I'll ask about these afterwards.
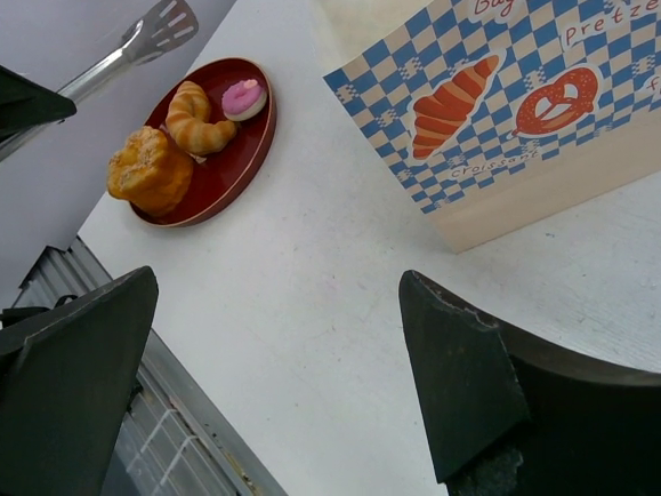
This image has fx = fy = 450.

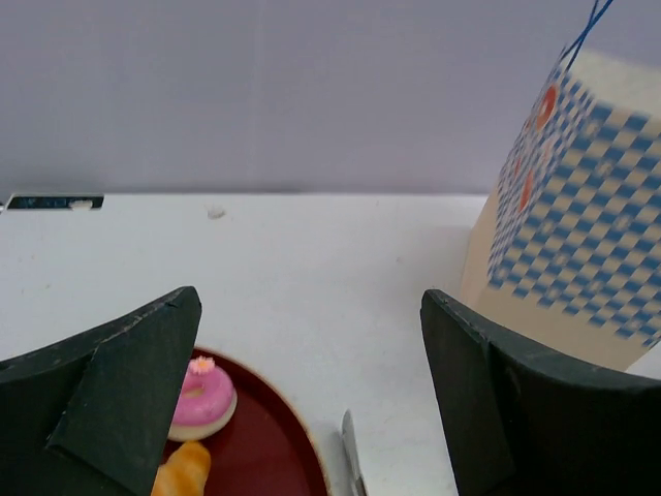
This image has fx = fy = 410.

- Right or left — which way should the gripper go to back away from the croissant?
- right
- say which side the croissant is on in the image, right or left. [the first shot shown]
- right
